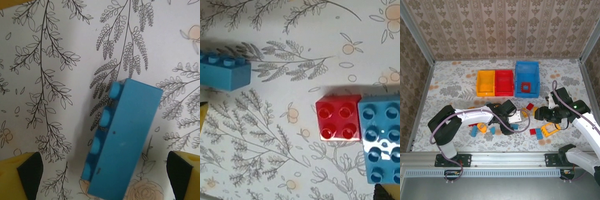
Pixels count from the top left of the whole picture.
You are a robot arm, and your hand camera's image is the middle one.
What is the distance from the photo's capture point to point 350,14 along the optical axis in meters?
0.231

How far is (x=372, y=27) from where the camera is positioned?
8.94 inches

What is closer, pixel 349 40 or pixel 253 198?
pixel 349 40

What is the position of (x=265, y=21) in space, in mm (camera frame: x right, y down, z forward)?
(-30, -67, 258)

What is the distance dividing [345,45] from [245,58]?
0.301 ft

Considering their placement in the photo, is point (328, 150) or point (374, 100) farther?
point (328, 150)

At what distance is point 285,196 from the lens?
294 millimetres

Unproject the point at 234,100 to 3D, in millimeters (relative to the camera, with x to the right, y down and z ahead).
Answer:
(-62, 1, 290)

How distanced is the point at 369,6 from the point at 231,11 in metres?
0.121

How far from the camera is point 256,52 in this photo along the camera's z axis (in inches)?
10.57

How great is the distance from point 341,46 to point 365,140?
7.3cm

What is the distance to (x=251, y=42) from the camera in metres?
0.268

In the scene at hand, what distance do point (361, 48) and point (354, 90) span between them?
0.111 ft

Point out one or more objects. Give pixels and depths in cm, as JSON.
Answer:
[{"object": "small red brick", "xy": [340, 117], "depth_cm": 23.5}]

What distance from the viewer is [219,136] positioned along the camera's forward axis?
0.308 meters

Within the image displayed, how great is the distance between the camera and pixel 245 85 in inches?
10.69

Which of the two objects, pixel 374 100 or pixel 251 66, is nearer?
pixel 374 100

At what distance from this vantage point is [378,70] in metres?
0.233
